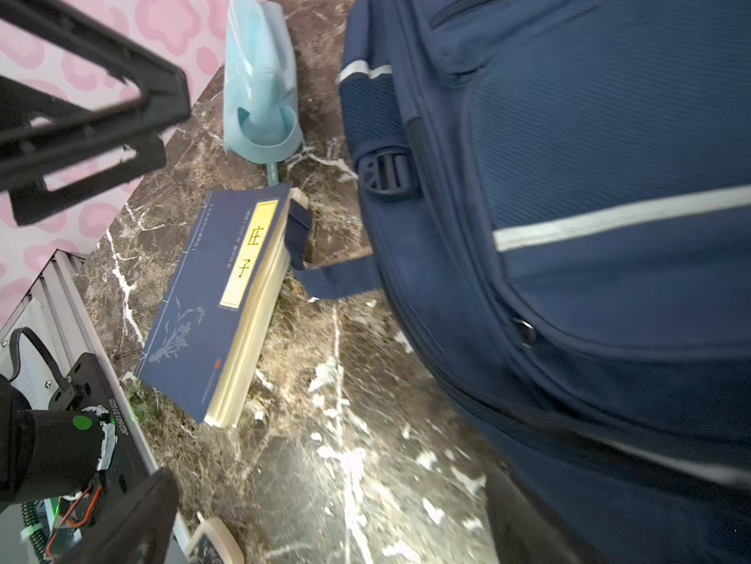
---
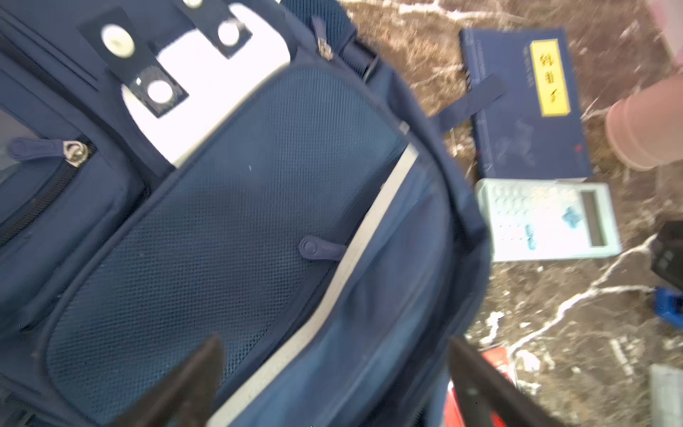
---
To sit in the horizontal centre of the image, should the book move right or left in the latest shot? left
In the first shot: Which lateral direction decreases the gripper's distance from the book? left
